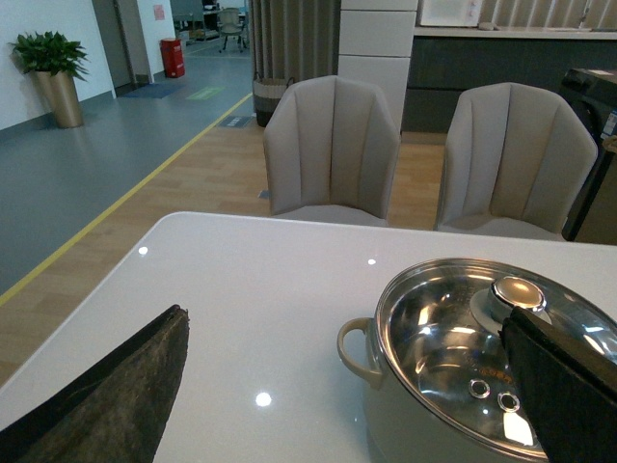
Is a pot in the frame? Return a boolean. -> true
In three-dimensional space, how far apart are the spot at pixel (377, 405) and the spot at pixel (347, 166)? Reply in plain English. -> That's roughly 118.7 centimetres.
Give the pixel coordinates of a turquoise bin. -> I can't answer that: there isn't a turquoise bin in the photo.
